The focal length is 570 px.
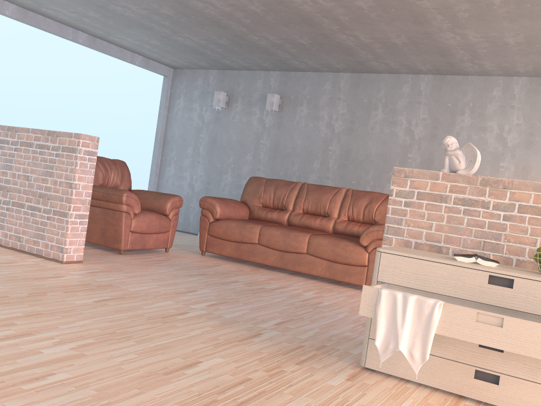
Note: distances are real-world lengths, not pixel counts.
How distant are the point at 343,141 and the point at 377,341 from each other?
500 centimetres

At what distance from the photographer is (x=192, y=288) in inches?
169

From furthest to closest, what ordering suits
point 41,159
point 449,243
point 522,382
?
1. point 41,159
2. point 449,243
3. point 522,382

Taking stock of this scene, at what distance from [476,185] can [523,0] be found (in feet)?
6.39

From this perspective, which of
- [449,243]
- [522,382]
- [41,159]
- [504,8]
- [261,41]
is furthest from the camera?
[261,41]

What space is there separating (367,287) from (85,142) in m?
2.87

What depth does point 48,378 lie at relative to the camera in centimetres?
214

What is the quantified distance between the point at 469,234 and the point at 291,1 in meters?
2.80

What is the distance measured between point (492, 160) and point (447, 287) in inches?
168

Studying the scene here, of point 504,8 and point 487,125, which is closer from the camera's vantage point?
point 504,8

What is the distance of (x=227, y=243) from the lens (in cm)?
605

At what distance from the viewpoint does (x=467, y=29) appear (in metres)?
4.98

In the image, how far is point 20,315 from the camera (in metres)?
2.92

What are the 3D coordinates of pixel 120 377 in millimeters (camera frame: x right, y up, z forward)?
(-600, -696, 2256)

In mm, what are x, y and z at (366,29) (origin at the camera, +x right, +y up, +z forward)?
(914, 1659, 5396)

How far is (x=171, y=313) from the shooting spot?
11.2 ft

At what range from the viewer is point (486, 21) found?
186 inches

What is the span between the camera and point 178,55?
304 inches

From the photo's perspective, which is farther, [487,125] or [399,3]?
[487,125]

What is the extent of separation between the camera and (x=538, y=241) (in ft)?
9.51

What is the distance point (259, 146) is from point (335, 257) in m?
2.93

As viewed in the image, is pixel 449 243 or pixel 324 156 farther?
pixel 324 156

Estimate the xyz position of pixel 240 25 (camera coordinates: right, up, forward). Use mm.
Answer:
(-311, 1844, 5824)
